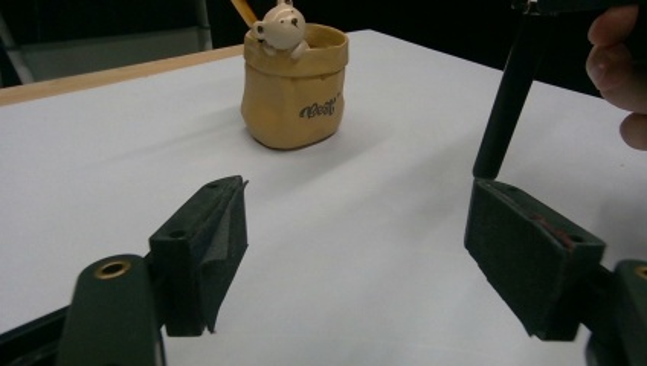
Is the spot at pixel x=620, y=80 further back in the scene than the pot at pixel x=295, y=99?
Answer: No
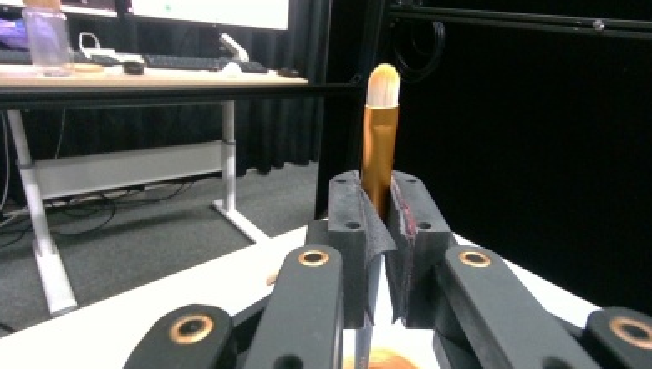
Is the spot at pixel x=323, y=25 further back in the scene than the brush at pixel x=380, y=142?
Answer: Yes
